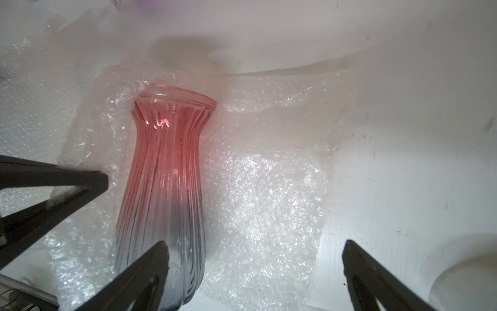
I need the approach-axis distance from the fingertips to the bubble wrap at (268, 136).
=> 137 mm from the fingertips.
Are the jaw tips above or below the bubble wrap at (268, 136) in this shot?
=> The jaw tips appear below the bubble wrap at (268, 136) in the shot.
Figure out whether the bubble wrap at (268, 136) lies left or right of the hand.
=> Easy: right.
